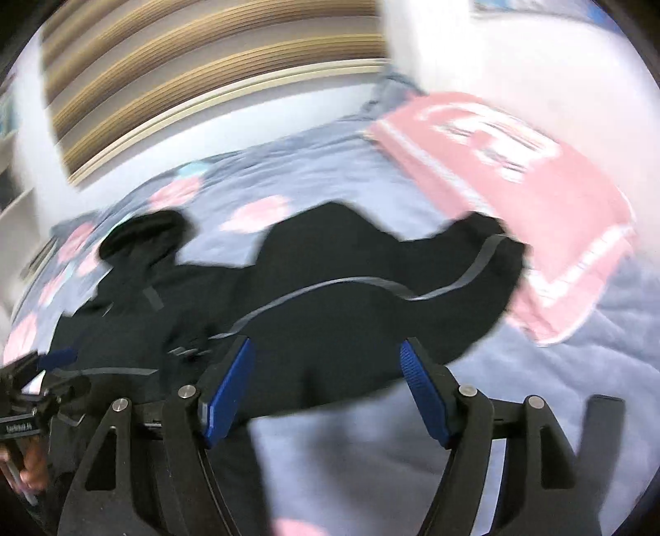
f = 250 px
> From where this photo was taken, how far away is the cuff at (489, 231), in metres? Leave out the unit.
0.258
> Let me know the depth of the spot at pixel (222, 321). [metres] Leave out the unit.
0.281
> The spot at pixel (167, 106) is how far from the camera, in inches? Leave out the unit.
22.8
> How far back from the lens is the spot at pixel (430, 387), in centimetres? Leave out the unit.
7.7
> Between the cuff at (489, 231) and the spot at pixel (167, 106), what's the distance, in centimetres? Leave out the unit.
94.2
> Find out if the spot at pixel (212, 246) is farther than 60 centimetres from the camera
no
